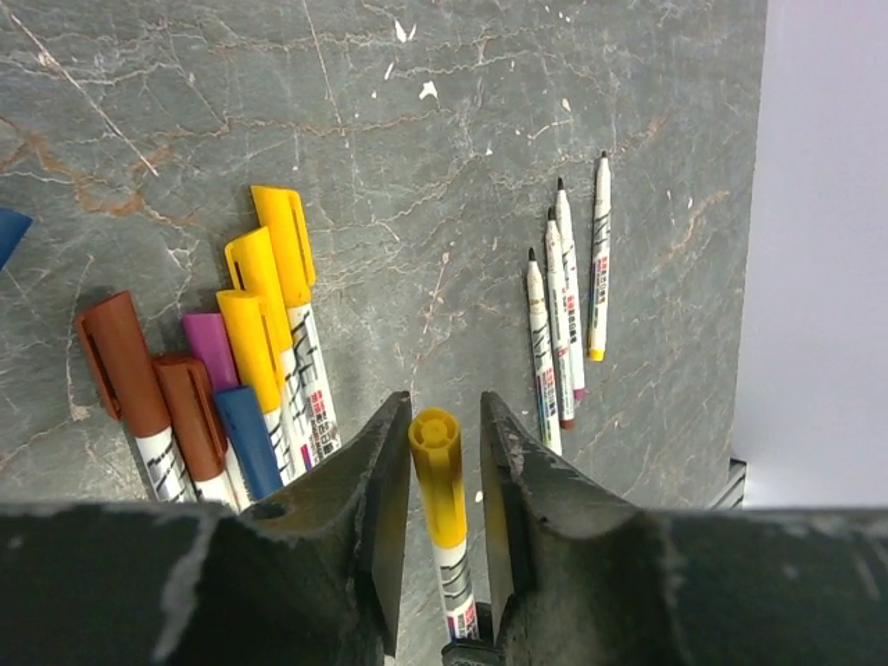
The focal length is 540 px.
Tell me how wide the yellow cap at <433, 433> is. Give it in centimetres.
1.0 centimetres
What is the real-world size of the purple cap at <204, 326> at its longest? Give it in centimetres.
2.5 centimetres
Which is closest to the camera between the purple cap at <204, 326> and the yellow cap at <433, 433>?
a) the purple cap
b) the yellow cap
b) the yellow cap
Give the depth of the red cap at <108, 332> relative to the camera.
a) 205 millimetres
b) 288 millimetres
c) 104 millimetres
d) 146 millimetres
d) 146 millimetres
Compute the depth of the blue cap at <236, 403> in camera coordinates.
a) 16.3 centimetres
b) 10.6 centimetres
a) 16.3 centimetres
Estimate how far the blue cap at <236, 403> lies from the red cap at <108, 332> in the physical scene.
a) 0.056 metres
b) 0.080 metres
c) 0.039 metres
c) 0.039 metres
